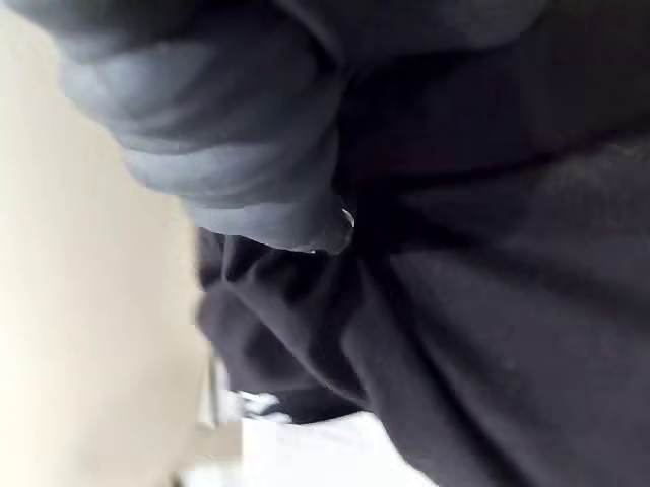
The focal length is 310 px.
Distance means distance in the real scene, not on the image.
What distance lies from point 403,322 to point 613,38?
0.337ft

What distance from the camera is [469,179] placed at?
0.11 m

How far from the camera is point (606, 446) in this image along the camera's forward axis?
90mm

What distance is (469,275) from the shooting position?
108 mm

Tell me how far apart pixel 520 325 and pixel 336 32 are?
100 millimetres

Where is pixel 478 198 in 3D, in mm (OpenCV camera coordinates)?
(56, -20, 106)

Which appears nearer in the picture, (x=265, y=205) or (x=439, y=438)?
(x=265, y=205)

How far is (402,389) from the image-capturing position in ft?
0.37

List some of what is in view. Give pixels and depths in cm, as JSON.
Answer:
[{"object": "black clothes", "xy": [488, 305], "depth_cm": 10.5}]

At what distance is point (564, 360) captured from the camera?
3.75 inches

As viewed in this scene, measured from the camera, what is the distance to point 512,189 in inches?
4.00

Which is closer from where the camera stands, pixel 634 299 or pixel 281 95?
pixel 281 95

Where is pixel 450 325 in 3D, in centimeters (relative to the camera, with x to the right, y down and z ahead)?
(4.8, 2.5, 10.9)

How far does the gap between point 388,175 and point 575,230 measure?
6.1 centimetres

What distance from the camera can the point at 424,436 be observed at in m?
0.11

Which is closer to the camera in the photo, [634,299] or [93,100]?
[93,100]

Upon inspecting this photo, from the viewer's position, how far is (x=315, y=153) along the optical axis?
0.07m

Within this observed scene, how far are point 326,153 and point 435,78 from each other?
0.06 meters
